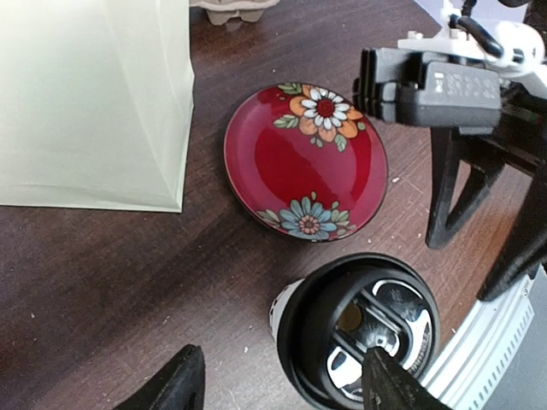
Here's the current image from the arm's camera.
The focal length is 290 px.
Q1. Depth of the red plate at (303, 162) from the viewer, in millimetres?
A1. About 260 mm.

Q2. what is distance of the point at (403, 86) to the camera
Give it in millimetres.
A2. It's roughly 73 mm from the lens.

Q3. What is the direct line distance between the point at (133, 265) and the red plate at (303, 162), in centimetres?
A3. I'd say 17.4 cm.

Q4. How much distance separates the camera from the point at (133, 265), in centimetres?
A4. 21.2 cm or so.

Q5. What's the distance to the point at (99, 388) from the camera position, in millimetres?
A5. Approximately 179 mm.

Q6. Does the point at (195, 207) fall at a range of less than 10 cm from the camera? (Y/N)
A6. N.

